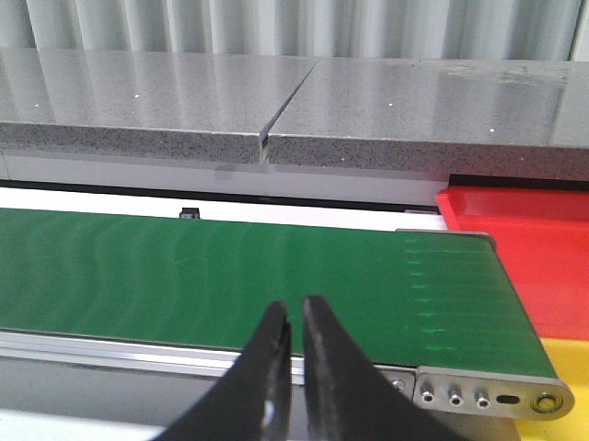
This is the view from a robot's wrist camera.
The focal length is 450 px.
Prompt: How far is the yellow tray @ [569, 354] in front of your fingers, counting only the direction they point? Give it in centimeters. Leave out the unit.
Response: 16.8

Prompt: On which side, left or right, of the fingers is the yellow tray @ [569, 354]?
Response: right

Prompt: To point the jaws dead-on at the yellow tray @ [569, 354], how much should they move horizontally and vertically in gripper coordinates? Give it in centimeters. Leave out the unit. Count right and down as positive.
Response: (19.0, 13.6)

